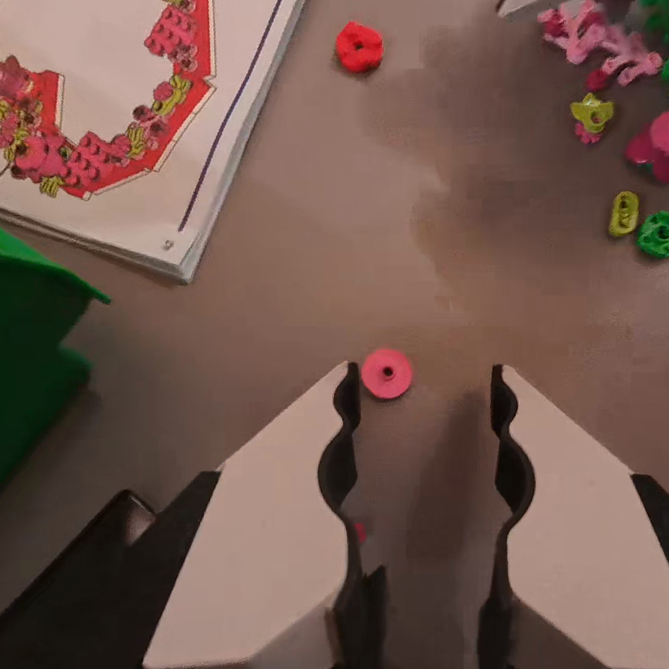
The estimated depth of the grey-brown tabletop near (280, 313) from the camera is 0.171 m.
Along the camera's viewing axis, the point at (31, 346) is 0.133 m out.
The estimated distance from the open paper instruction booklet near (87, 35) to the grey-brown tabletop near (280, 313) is 0.110 m.
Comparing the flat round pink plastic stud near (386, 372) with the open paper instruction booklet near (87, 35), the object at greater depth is the open paper instruction booklet.
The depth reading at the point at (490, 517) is 0.146 m.
